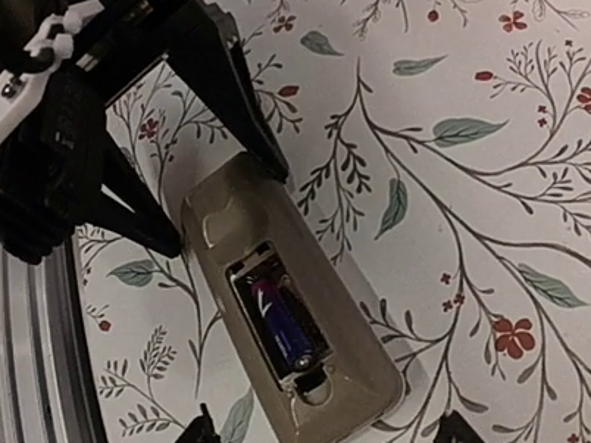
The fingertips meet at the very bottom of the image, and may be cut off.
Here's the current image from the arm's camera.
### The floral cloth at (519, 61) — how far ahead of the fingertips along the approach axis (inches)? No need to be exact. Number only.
6

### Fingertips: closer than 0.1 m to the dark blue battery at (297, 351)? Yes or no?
yes

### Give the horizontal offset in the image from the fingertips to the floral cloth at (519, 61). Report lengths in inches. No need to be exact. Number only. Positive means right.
4

